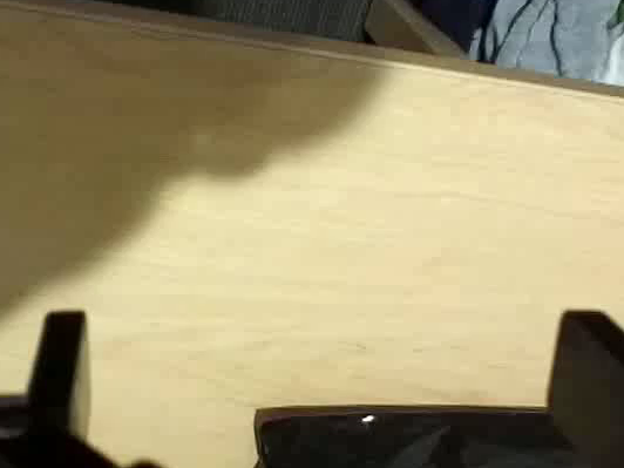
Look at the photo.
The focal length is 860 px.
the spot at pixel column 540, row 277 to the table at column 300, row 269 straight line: 6 in.
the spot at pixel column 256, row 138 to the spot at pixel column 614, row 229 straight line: 10 in.
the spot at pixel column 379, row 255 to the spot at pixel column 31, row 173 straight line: 9 in.
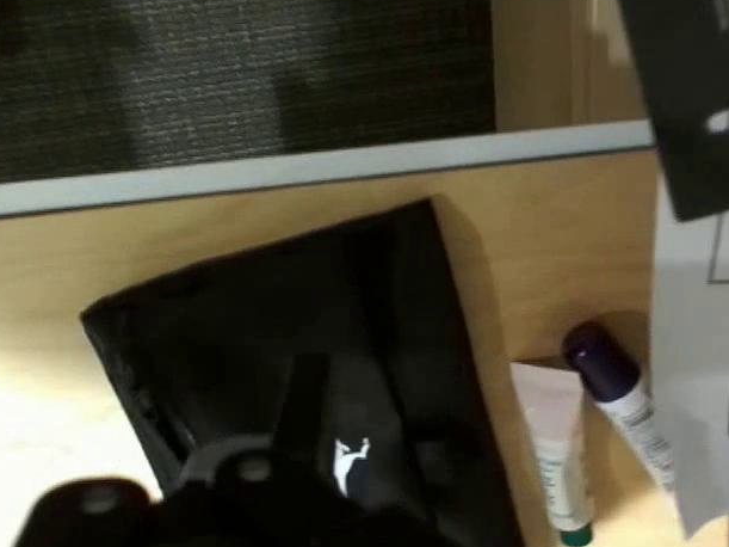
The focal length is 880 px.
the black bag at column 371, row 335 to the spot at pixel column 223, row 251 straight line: 2 in.
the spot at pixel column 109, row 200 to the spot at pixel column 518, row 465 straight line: 6 in.
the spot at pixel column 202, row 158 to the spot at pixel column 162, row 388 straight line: 29 in.
